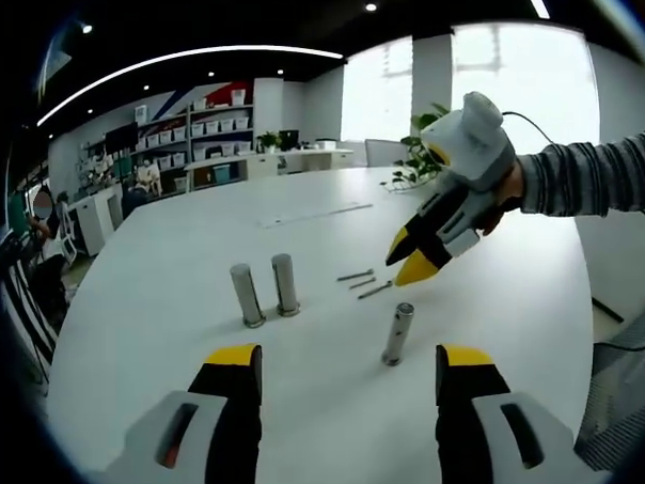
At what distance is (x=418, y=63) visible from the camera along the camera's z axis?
7.123ft

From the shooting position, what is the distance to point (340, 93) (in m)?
4.01

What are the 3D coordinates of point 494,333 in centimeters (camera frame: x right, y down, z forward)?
(18.6, 10.0, 17.9)

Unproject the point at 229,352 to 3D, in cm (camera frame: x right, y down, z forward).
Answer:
(-4.4, 5.0, 9.0)

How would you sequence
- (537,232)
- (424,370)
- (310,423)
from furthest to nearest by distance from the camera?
1. (537,232)
2. (424,370)
3. (310,423)

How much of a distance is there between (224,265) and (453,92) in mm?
2996

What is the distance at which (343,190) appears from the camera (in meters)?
0.74

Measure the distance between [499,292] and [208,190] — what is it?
99.2cm

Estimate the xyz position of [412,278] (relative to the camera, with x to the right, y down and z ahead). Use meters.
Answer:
(0.091, 0.037, 0.214)

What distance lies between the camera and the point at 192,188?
393.1cm

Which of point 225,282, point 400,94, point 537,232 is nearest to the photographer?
point 225,282

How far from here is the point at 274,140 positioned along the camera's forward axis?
3.07m

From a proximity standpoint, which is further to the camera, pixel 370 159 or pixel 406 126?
pixel 406 126

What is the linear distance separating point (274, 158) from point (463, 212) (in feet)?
9.49

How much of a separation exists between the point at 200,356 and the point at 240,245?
236 millimetres

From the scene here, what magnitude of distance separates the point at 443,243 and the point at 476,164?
79 millimetres

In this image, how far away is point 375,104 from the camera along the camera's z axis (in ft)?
10.89

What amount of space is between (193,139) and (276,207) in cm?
490.1

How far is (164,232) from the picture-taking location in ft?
1.50

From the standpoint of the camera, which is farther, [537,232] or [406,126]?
[406,126]

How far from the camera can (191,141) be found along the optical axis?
401.4cm

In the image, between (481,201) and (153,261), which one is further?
(153,261)

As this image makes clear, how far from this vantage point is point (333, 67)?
399.0cm
